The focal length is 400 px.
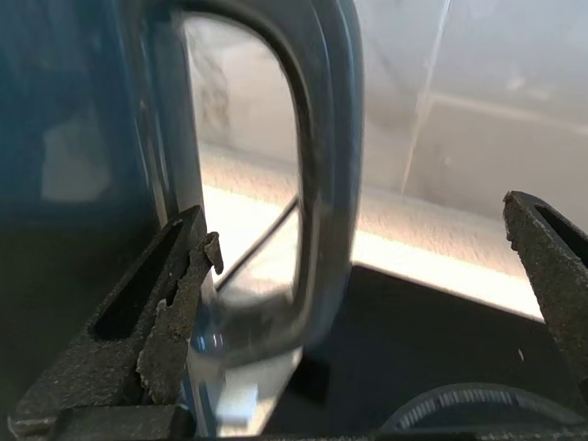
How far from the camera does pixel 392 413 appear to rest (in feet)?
0.82

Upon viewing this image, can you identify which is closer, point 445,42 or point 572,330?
point 572,330

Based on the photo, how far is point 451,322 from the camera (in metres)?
0.31

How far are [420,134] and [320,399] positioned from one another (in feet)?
0.82

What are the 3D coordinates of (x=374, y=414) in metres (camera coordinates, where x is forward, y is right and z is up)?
(0.249, 0.052, -0.126)

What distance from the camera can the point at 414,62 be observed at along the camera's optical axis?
1.052ft

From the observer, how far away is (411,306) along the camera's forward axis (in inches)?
12.85

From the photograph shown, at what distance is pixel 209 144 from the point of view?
44.6 cm

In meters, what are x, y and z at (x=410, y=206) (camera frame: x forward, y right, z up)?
(0.414, 0.125, 0.015)

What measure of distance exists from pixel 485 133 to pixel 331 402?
25.4 cm

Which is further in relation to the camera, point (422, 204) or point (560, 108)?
point (422, 204)

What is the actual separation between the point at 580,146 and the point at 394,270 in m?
0.18

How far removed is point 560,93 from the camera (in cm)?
27.6

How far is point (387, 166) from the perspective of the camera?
407 millimetres

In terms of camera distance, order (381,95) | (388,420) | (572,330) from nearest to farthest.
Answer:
1. (572,330)
2. (388,420)
3. (381,95)

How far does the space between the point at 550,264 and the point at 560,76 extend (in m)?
0.25

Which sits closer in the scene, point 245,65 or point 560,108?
point 560,108

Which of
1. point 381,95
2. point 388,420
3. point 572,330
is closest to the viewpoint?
point 572,330

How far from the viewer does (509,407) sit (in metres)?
0.25

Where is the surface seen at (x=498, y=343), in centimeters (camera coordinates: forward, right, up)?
(29.5, 16.1, -9.7)

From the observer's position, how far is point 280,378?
265mm

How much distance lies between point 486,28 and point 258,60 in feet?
0.67

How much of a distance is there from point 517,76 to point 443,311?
0.20 metres
